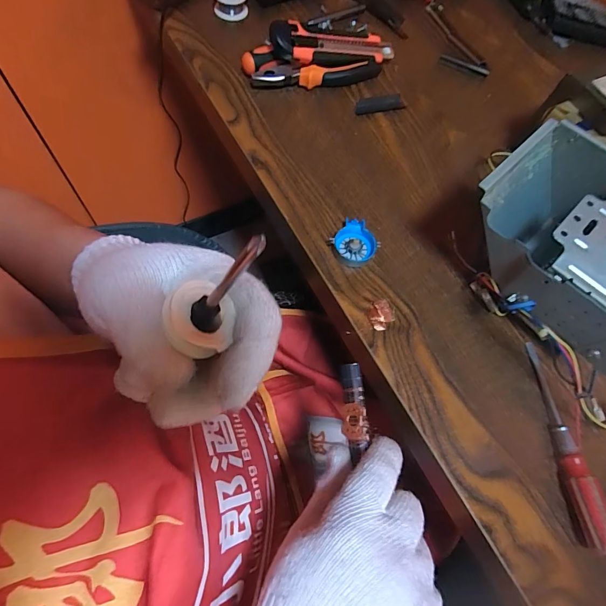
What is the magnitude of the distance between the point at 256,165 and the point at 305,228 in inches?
3.76

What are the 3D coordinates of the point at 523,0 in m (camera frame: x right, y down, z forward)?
(0.310, -0.426, 0.530)

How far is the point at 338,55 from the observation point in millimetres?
429

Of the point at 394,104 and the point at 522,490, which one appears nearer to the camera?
the point at 522,490

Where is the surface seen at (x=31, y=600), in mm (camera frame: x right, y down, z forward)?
(-128, 140, 178)

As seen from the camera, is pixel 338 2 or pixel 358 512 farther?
pixel 338 2

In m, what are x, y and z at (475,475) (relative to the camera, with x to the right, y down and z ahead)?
(0.130, 0.131, 0.285)

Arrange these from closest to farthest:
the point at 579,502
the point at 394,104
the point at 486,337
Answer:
the point at 579,502 < the point at 486,337 < the point at 394,104

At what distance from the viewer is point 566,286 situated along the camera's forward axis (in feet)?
0.857

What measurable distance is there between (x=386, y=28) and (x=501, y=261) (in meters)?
0.383

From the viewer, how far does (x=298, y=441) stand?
429mm

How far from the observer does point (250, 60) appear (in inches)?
16.57

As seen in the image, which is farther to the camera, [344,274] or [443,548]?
[443,548]

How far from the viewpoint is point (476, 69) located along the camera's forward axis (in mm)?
470

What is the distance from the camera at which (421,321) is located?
1.104 feet

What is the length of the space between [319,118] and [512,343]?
31.2 centimetres

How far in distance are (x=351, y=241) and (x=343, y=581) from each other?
0.256 metres

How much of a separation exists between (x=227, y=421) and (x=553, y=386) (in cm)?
28.2

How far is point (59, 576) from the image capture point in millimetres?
189

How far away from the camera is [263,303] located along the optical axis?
182 mm

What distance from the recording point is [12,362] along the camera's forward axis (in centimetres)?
19.5

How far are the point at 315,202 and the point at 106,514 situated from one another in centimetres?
30.3

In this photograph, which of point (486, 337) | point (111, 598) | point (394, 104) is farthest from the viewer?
point (394, 104)
